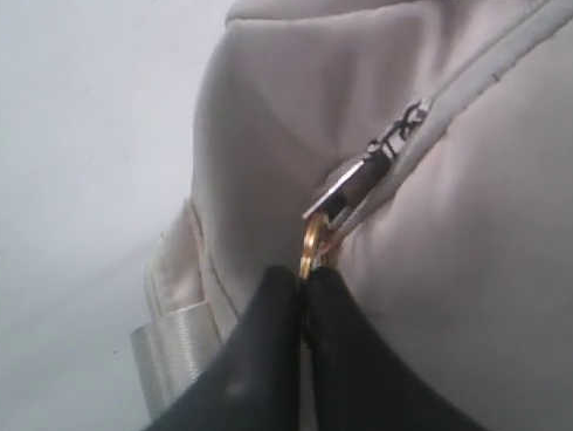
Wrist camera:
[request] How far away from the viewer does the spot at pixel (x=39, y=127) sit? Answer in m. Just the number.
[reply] 0.338
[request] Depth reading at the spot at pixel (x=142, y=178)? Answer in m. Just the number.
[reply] 0.319
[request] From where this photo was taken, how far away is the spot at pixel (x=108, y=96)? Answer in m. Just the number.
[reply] 0.332
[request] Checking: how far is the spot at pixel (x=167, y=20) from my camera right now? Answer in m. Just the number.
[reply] 0.332
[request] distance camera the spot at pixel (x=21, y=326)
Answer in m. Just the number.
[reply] 0.321
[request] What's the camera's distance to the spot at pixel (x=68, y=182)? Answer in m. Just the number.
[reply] 0.328
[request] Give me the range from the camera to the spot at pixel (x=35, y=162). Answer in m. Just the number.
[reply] 0.335
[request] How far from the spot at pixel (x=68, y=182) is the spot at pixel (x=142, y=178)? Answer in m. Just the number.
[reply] 0.045
